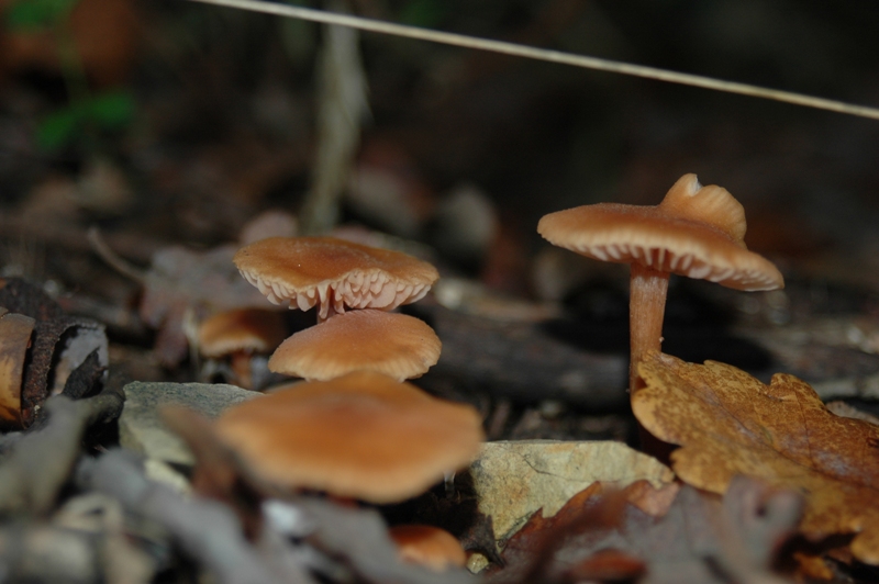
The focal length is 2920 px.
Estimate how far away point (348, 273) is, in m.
0.462
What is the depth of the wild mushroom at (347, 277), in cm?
46.8
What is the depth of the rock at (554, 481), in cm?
45.7
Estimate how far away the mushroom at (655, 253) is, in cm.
46.0
